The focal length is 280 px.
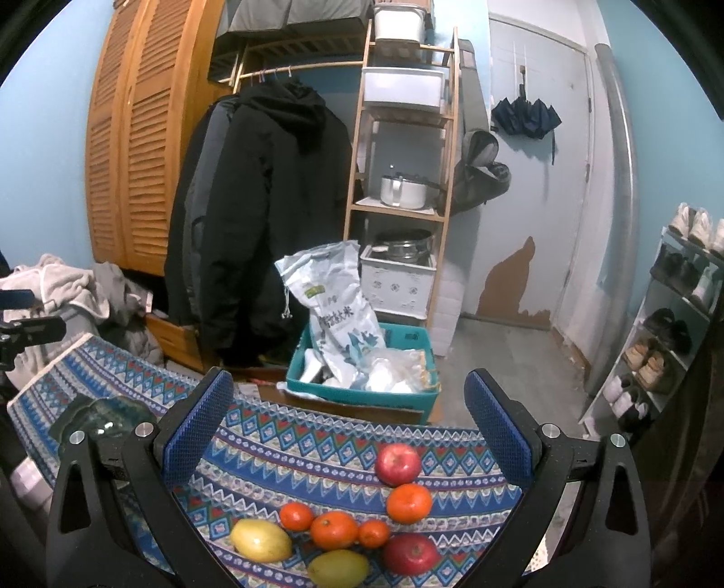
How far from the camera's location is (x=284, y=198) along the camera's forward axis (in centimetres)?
66.5

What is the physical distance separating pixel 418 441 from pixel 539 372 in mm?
1145

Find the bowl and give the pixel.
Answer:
(104,419)

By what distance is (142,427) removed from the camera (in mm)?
62

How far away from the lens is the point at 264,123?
61.1cm

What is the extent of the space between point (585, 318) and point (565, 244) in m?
0.469

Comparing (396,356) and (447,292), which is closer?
(396,356)

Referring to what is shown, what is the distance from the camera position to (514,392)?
3.461 feet

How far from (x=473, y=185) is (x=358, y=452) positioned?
759mm

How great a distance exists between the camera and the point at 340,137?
0.883 metres

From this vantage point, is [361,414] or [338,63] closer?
[361,414]

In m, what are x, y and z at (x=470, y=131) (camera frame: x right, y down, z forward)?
(0.359, -0.481, 0.679)

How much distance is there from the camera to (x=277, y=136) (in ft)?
2.085

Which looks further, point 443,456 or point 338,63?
point 338,63

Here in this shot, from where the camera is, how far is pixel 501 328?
157.0cm

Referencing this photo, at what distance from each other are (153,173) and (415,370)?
100.0cm

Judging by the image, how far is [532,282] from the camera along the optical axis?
4.841 ft

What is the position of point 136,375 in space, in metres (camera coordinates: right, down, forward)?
(-0.501, 0.194, 0.495)
